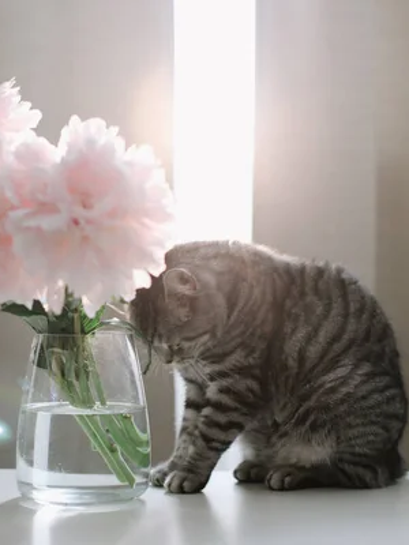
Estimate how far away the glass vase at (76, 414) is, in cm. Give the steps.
Edge pixels: (104, 325), (104, 504)
Real size: about 18.9 cm
Apparent size = 504 - 325 = 179 px
Focal length: about 910 px
Depth = focal length * real size / apparent size = 910 * 18.9 / 179 = 96.1 cm
